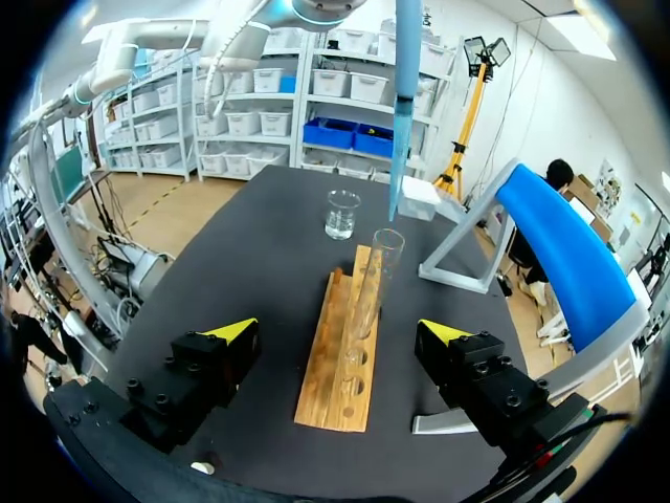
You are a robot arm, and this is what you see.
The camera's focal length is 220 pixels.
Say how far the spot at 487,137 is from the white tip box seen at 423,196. 2.15 m
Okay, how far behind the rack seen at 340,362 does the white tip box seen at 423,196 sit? 0.35 m
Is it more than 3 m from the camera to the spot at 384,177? no
